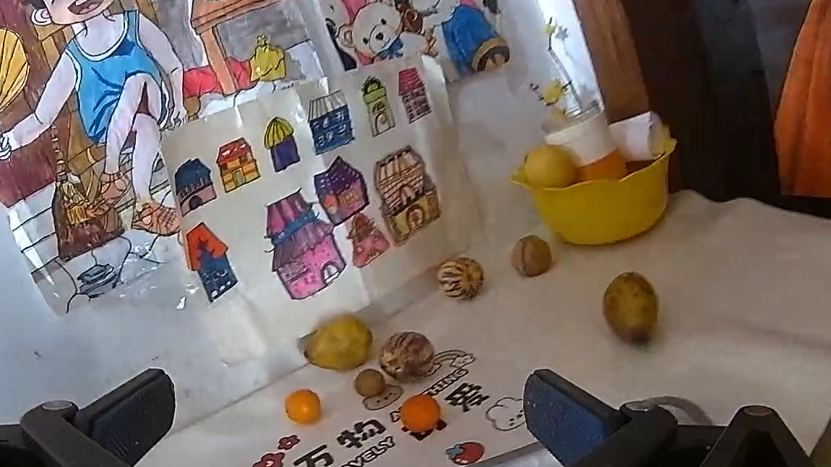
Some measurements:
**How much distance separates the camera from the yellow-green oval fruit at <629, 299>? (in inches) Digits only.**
16.5

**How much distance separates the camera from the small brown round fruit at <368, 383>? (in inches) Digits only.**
19.9

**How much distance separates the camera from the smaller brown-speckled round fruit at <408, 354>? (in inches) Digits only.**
19.4

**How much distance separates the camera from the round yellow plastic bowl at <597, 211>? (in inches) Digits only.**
22.1

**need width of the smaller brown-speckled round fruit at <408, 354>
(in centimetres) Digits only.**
5.2

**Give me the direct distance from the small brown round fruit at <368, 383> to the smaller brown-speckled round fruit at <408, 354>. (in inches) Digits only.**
2.0

